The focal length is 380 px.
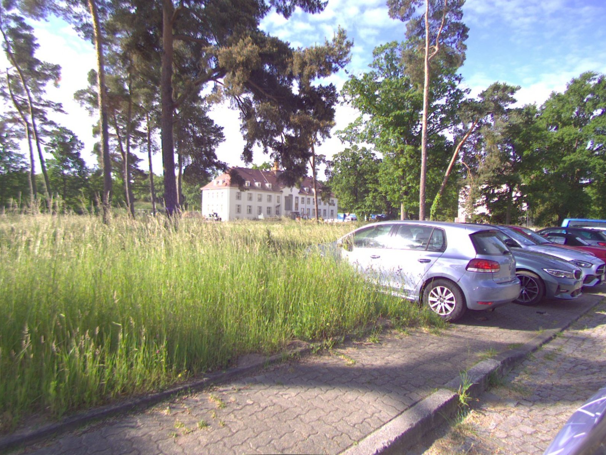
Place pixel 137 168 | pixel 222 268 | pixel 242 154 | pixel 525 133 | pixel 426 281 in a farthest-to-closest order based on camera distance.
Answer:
pixel 525 133
pixel 137 168
pixel 242 154
pixel 426 281
pixel 222 268

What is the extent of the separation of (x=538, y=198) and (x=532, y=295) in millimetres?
72785

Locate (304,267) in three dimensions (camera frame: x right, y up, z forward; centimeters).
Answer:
(2, -54, 527)

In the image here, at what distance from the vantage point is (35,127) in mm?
36429

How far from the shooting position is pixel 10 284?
10.3 feet

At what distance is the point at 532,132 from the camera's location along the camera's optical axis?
57.0 meters

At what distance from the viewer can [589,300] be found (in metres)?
7.88

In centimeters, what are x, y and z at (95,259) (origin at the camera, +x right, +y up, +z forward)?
(-209, -31, 370)

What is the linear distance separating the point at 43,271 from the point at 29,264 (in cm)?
41

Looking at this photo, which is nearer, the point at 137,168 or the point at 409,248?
the point at 409,248

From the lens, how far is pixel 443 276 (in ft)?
19.3

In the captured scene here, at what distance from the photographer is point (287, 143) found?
1080 centimetres

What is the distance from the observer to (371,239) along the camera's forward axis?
246 inches

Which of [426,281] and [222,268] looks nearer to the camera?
[222,268]

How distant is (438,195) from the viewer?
53.0 metres

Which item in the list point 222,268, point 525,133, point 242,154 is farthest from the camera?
point 525,133

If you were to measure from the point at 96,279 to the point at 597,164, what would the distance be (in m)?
75.5

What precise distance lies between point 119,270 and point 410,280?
4.30 m

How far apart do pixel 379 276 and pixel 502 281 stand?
173 centimetres

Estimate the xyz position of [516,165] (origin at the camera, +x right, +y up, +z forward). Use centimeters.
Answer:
(3438, 968, 6213)

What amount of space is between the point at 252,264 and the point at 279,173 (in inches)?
228

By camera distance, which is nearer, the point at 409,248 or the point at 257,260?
the point at 257,260

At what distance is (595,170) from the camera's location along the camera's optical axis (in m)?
60.1
